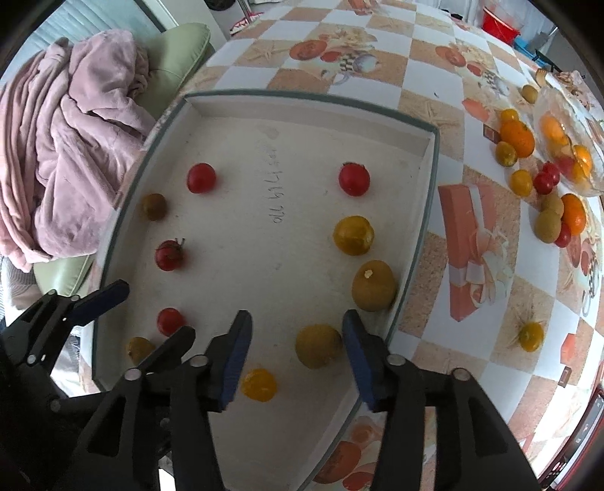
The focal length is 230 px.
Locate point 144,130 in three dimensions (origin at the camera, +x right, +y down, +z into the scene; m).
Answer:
(-0.343, -0.289, 0.382)

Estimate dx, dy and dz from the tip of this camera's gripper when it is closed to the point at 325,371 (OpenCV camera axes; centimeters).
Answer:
(1.7, 3.4, 0.4)

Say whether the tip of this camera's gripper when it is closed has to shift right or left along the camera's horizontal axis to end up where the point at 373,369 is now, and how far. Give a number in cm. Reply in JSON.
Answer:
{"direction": "right", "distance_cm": 2.7}

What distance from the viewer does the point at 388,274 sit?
0.378 ft

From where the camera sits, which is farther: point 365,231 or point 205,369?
point 365,231

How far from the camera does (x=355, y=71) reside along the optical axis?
0.544ft

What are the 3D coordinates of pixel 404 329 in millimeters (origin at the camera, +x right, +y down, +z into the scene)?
(68, 45, 129)

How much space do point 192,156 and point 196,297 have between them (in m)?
0.122

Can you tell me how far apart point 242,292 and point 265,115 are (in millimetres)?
140

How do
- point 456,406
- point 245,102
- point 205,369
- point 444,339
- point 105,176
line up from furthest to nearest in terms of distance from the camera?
point 105,176 > point 245,102 > point 444,339 > point 205,369 > point 456,406

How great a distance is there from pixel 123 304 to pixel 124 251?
0.172 feet

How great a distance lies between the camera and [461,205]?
0.431ft

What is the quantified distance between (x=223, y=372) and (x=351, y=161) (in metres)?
0.146

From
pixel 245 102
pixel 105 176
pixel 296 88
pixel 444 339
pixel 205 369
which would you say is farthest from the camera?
pixel 105 176

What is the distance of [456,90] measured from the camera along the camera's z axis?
142 mm

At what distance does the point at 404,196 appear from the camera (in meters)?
0.138

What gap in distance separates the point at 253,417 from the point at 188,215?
6.33 inches

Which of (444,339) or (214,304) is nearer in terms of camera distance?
(444,339)

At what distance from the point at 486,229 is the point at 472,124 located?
0.333 feet

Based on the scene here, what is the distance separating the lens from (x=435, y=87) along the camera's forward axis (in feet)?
0.483

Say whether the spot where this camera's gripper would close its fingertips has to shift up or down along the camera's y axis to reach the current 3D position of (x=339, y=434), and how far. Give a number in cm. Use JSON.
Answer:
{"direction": "down", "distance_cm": 5.9}

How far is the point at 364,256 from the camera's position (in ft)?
0.452

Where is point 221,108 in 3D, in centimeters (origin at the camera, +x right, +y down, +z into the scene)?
(-6.5, -13.1, 16.6)

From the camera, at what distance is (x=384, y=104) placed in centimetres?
15.5

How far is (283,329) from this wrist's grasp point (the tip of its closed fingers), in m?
0.017

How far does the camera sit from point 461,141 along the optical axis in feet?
0.448
